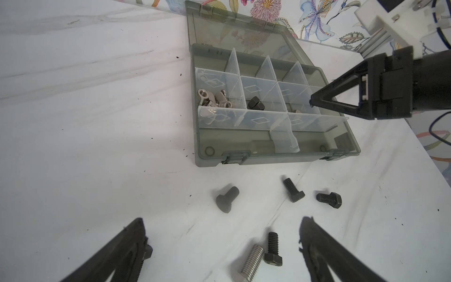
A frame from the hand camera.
Relative to the black screw located at (296,195), the threaded shank located at (273,237) is, in the camera's directions, 4 centimetres left, 4 centimetres down and 3 centimetres back.
Horizontal side of the smoky-grey organizer box located at (270,71) where the fingertips appear: left
The way the black screw must go, vertically in the frame, to land at the smoky-grey organizer box located at (270,71) is up.
